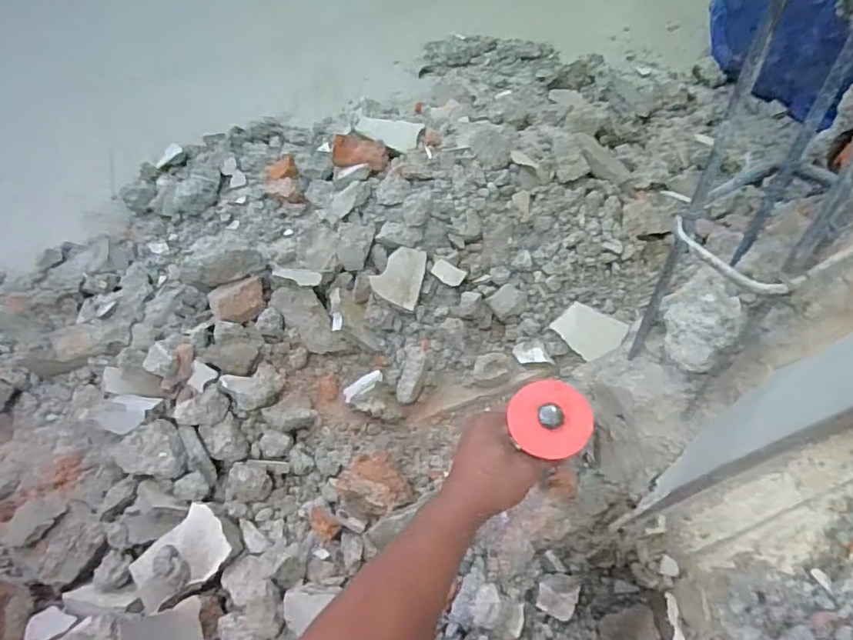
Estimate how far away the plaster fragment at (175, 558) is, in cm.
67.5
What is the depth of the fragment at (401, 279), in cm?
86.4
